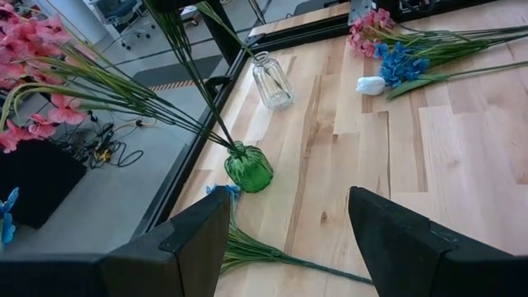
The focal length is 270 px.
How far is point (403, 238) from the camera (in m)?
0.071
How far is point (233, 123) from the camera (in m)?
0.585
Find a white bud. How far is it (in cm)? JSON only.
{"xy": [371, 85], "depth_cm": 46.3}
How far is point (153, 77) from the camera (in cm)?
327.4
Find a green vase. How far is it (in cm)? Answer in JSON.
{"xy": [246, 165], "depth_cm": 41.1}
